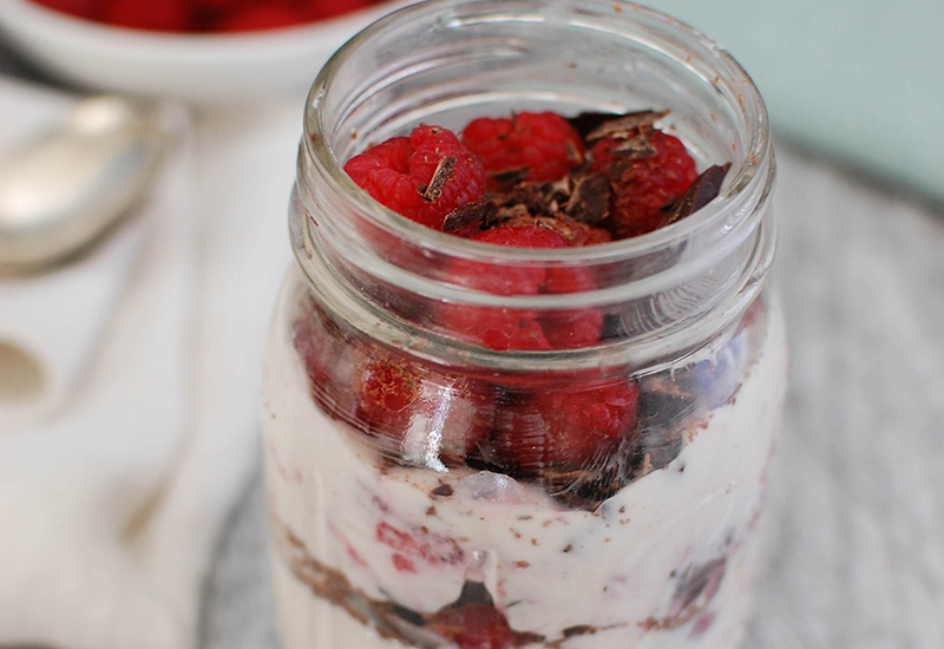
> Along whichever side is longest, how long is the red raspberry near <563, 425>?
0.022 m
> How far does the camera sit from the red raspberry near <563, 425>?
0.218 m
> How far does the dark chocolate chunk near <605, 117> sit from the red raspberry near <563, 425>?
0.057 m
